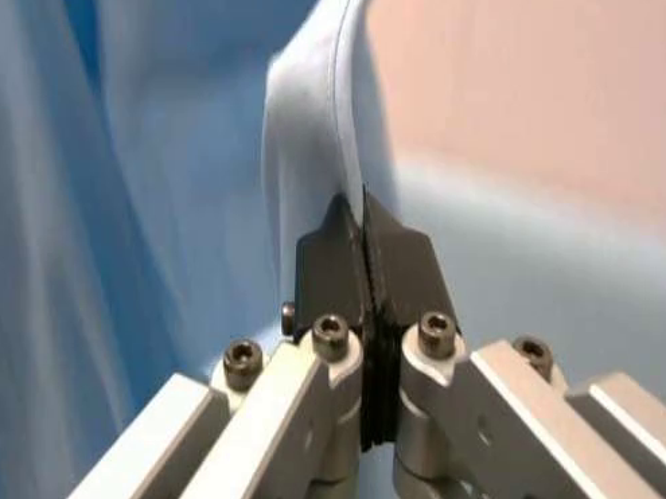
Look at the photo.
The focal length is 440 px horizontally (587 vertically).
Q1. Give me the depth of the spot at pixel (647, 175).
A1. 52.0 centimetres

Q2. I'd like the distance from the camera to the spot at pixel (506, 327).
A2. 62.2 centimetres

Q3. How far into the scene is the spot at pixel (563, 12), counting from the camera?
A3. 55.4 centimetres

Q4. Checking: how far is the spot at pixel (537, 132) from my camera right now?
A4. 58.7 centimetres

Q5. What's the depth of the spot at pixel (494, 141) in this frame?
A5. 62.3 centimetres

